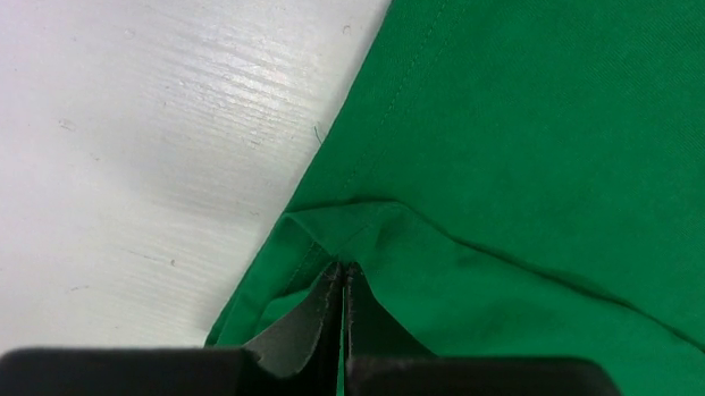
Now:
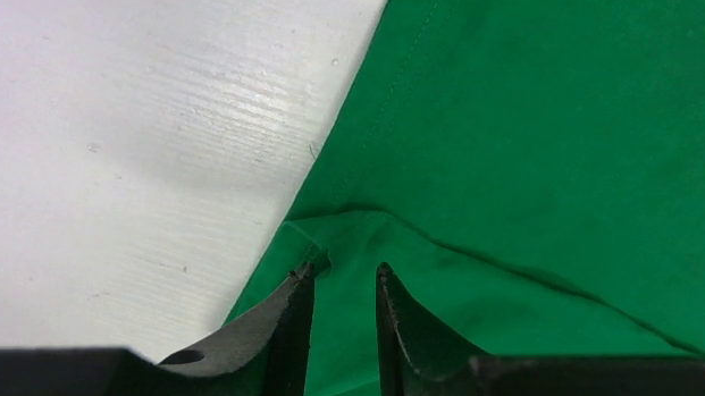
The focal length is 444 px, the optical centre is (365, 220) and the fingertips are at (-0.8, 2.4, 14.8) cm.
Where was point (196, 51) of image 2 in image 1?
[184, 12]
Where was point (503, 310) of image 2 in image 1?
[526, 315]
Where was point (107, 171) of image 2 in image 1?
[82, 152]
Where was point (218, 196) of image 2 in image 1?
[210, 182]
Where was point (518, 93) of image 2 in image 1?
[560, 71]
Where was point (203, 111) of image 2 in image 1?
[192, 84]
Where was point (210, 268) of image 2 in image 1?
[201, 262]
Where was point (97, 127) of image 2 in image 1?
[69, 100]
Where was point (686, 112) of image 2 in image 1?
out of view
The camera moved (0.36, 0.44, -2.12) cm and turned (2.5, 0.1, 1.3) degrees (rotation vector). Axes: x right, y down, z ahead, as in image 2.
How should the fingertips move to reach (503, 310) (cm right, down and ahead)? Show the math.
Match in image 1: (526, 315)
Lens distortion: small
Corrected for the turn = (526, 315) rotated by (-2.5, -0.1, -1.3) degrees = (529, 332)
Disparity in x = 529 - 503 = 26 px
Pixels from centre = 529 - 365 = 164 px
Depth = (focal length * move right - pixels from centre * move ahead) / disparity = (444 * 0.36 - 164 * (-2.12)) / 26 = (159.84 - (-347.68)) / 26 = 507.52 / 26 = 19.5 cm
Right of the camera = (x - centre x) * depth / focal length = (503 - 365) * 19.5 / 444 = 6.1 cm
Down from the camera = (y - centre y) * depth / focal length = (310 - 220) * 19.5 / 444 = 4.0 cm
From the fingertips = (right, down, depth) - fingertips = (6.1, 4.0, 19.5) - (-0.8, 2.4, 14.8) = (6.9, 1.6, 4.7) cm
Between the fingers? no
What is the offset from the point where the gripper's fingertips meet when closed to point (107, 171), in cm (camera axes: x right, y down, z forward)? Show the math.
Match in image 1: (82, 152)
Lens distortion: small
Corrected for the turn = (82, 152) rotated by (-2.5, -0.1, -1.3) degrees = (81, 178)
Disparity in x = 81 - 107 = -26 px
Pixels from centre = 81 - 365 = -284 px
Depth = (focal length * move right - pixels from centre * move ahead) / disparity = (444 * 0.36 - (-284) * (-2.12)) / (-26) = (159.84 - 602.08) / (-26) = -442.24 / (-26) = 17.0 cm
Right of the camera = (x - centre x) * depth / focal length = (107 - 365) * 17.0 / 444 = -9.9 cm
Down from the camera = (y - centre y) * depth / focal length = (171 - 220) * 17.0 / 444 = -1.9 cm
From the fingertips = (right, down, depth) - fingertips = (-9.9, -1.9, 17.0) - (-0.8, 2.4, 14.8) = (-9.1, -4.3, 2.2) cm
Between the fingers? no
